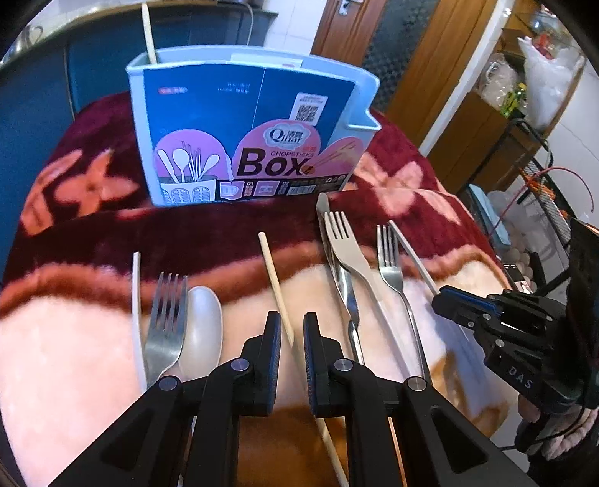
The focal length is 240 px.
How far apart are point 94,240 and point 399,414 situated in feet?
0.686

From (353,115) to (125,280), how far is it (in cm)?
23.6

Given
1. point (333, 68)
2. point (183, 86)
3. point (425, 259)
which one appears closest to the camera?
point (183, 86)

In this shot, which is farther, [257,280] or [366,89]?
[366,89]

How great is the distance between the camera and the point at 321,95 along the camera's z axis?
4.80 inches

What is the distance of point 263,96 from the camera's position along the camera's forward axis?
11.2 centimetres

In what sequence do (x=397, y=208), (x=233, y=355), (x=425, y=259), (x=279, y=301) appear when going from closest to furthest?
(x=233, y=355) < (x=279, y=301) < (x=425, y=259) < (x=397, y=208)

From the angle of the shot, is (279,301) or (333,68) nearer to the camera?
(279,301)

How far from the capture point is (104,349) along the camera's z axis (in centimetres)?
9.5

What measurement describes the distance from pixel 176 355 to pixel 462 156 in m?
1.310

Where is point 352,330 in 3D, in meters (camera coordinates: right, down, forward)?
(0.034, 0.055, 0.141)

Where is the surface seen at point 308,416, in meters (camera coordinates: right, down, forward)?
(0.006, 0.097, 0.108)

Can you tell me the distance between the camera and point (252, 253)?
0.521 ft

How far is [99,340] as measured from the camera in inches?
3.78

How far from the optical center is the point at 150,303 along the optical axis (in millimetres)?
120

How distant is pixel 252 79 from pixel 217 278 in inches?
4.68

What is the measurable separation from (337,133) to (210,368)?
17.2 cm

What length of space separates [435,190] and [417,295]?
23.1 cm

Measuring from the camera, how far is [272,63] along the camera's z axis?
0.149m

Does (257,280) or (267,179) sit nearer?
(257,280)

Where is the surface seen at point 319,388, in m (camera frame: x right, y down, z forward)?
(0.007, 0.046, 0.065)

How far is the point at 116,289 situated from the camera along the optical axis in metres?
0.116

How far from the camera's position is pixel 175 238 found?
0.491 ft
